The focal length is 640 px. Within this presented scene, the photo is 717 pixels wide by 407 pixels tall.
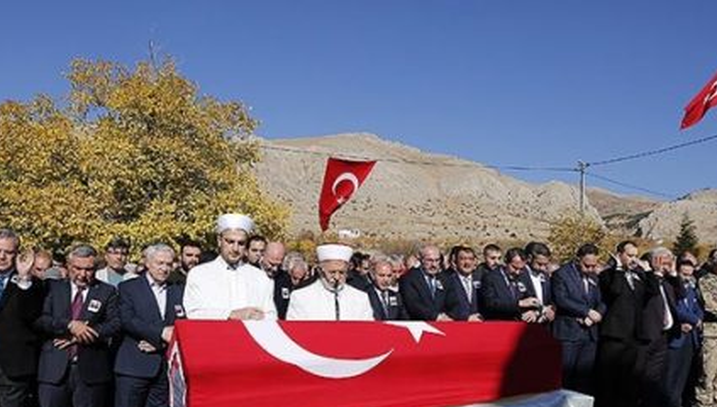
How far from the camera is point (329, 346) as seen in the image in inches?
133

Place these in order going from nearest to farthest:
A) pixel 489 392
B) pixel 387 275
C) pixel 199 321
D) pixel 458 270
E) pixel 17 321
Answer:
pixel 199 321, pixel 489 392, pixel 17 321, pixel 387 275, pixel 458 270

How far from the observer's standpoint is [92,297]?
215 inches

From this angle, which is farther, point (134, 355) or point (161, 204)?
point (161, 204)

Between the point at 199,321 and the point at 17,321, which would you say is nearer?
the point at 199,321

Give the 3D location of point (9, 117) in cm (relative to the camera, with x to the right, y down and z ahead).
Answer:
(-1344, -326, 2519)

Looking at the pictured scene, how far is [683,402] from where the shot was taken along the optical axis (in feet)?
29.6

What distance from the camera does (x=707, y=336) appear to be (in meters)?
8.30

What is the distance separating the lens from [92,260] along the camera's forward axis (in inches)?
217

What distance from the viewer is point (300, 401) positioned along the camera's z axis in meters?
3.23

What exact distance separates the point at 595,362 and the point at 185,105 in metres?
20.2

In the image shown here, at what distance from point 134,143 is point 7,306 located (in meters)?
19.8

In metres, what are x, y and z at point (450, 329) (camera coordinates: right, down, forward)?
(0.56, 0.77, 3.86)

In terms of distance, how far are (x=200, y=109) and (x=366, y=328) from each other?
22.9 metres

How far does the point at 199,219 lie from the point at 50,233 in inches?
191

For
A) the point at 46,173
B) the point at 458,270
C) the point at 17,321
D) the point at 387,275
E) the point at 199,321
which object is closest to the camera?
the point at 199,321

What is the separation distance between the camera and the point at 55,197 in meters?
21.9

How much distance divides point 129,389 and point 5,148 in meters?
21.8

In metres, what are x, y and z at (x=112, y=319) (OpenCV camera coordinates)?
(-2.10, 1.00, 5.47)

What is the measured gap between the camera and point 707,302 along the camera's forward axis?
829cm

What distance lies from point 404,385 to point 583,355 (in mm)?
4980

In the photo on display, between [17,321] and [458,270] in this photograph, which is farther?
[458,270]

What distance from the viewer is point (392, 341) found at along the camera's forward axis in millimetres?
3578
